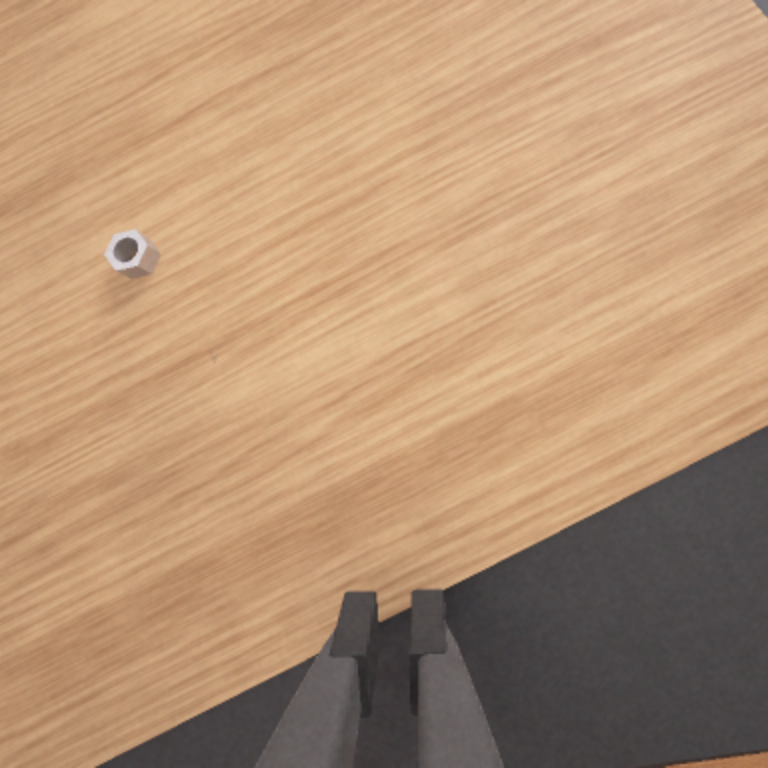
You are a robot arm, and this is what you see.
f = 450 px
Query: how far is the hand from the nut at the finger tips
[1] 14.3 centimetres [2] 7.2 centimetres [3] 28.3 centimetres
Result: 1
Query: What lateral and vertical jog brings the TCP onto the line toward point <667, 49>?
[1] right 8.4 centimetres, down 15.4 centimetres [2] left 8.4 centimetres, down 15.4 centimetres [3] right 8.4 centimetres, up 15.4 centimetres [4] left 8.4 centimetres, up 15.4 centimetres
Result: 3
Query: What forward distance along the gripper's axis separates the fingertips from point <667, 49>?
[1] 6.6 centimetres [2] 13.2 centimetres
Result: 1
